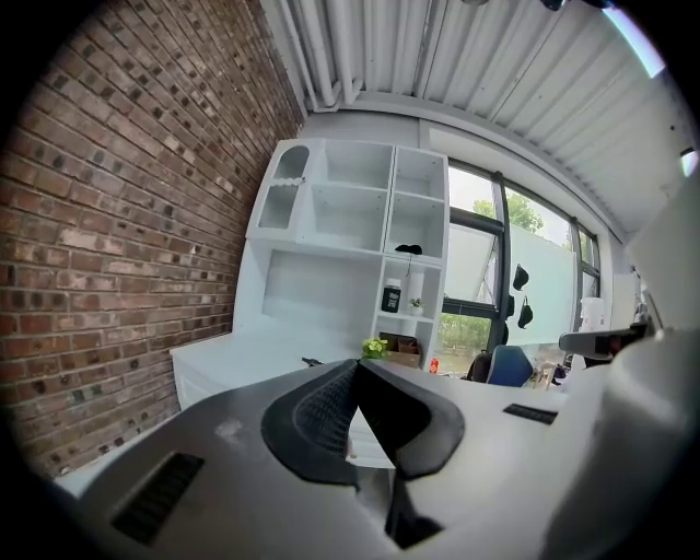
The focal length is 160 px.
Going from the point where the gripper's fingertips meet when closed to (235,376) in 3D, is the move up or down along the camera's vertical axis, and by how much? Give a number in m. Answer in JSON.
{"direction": "down", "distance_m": 0.246}

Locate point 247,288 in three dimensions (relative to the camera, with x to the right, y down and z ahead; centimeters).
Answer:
(-56.6, 4.6, 80.5)

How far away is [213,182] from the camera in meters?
0.566

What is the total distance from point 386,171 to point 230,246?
1.033 m

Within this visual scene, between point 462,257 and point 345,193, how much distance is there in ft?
4.096

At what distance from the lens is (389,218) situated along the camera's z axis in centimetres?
71.1

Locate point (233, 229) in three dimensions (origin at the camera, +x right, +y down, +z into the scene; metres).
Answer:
(-0.660, -0.281, 0.780)

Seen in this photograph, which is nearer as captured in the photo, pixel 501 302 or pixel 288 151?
pixel 288 151

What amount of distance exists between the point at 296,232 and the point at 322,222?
0.304 metres

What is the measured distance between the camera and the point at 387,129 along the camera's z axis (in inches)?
43.57

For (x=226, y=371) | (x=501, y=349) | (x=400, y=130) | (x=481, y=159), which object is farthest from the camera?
(x=481, y=159)

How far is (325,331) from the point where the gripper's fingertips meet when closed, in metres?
0.862

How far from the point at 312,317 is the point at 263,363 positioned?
48.9cm

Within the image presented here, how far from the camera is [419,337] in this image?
78.4cm

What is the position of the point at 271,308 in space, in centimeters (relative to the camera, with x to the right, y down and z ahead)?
(-53.5, 19.4, 102.2)

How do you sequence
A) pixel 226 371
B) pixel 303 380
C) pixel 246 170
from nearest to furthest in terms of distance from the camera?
pixel 303 380 < pixel 226 371 < pixel 246 170

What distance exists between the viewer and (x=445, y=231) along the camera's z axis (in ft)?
2.262

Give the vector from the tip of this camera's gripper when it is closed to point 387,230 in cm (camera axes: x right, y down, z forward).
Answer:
(14.6, -27.3, 59.7)

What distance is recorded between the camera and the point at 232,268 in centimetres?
82.6

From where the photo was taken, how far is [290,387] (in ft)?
0.225

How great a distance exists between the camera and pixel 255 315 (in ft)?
2.969

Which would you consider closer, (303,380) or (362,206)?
(303,380)

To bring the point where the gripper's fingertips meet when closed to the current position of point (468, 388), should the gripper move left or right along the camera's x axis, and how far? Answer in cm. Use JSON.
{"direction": "right", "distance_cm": 4.8}

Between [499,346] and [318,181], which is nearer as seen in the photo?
[318,181]

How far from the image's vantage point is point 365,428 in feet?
1.064

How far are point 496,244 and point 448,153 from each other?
1.046m

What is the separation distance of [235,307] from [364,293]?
72.1cm
